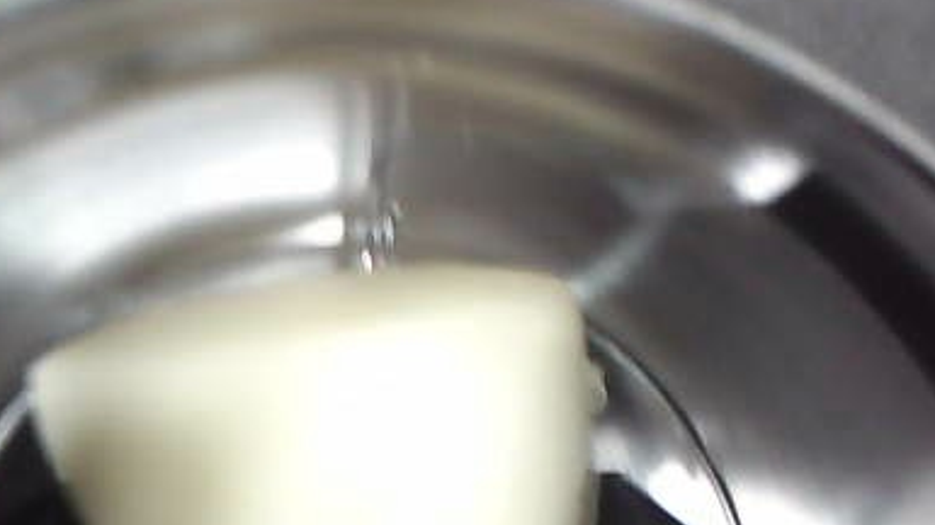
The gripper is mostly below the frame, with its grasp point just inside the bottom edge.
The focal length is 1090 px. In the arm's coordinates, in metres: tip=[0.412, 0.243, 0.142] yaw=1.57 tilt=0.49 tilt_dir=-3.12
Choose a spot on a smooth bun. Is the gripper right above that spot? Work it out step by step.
Smooth bun: at (321, 475)
Where the gripper would land: (346, 514)
Offset right in the picture ≈ -0.003 m
Offset up in the picture ≈ 0.007 m
Picture right, in the arm's axes = (cos(yaw), sin(yaw)) = (cos(1.57), sin(1.57)) = (0.001, 1.000)
Picture up, in the arm's axes = (-sin(yaw), cos(yaw)) = (-1.000, 0.001)
Move = offset right * picture right + offset up * picture up = -0.003 * (0.001, 1.000) + 0.007 * (-1.000, 0.001) = (-0.007, -0.003) m
New position = tip + move = (0.412, 0.243) + (-0.007, -0.003) = (0.405, 0.240) m
Distance to move = sqrt((-0.007)^2 + (-0.003)^2) = 0.008 m
Lined up (within 0.02 m)? 0.008 < 0.02, so yes
